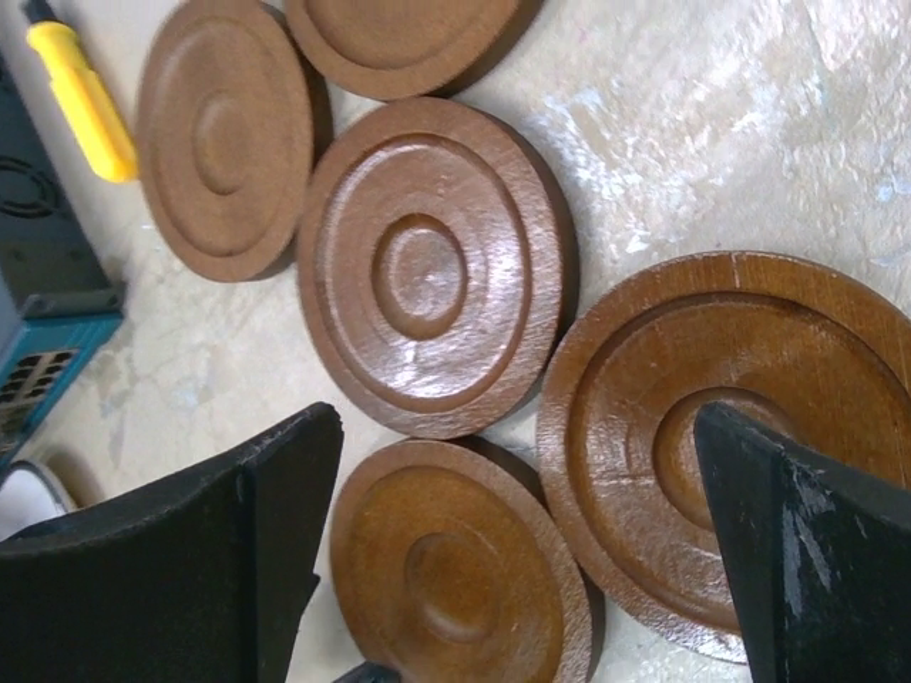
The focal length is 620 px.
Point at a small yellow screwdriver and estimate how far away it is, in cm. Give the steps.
Pixel: (87, 106)
Endpoints: (57, 101), (100, 79)
Apparent span = sqrt((100 - 57)**2 + (101 - 79)**2) = 48 px
Real span ~ 2.1 cm
Distance = focal length * real span / apparent span = 620 * 2.1 / 48 = 27.1 cm
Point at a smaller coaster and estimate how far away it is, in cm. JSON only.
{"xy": [469, 605], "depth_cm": 21.4}
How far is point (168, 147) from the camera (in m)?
0.257
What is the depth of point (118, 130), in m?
0.278
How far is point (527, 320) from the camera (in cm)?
18.3
